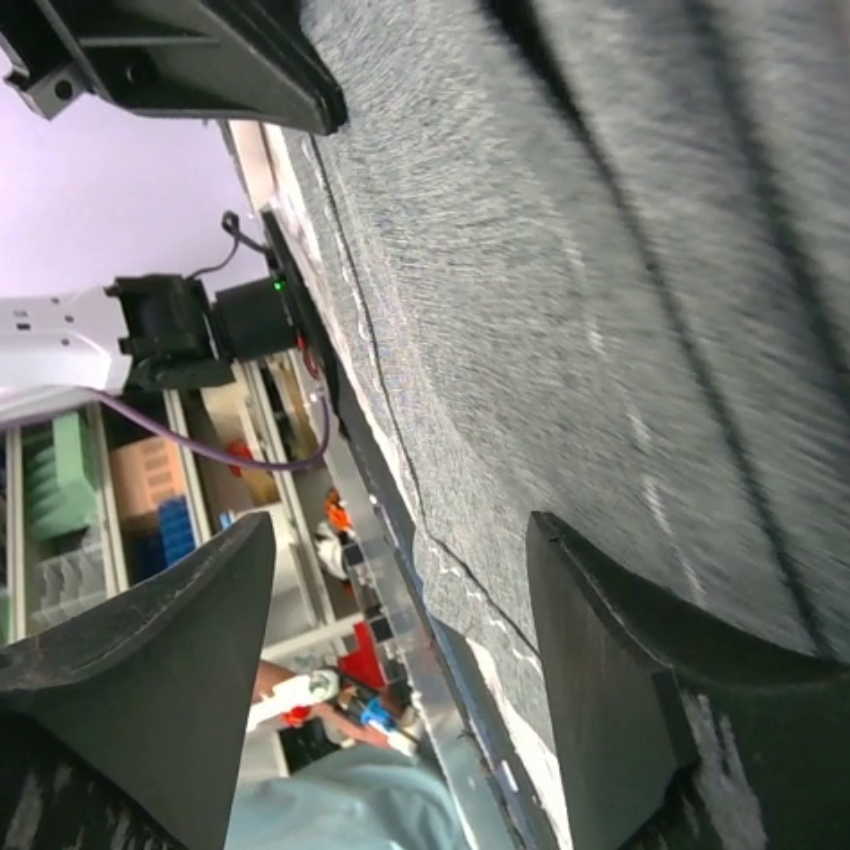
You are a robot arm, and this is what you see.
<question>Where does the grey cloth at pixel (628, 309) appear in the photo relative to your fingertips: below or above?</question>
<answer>The grey cloth at pixel (628, 309) appears above the fingertips in the photo.</answer>
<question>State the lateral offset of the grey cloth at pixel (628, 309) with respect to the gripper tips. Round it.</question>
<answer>The TCP must translate sideways to align with the grey cloth at pixel (628, 309), by 0.03 meters right.</answer>
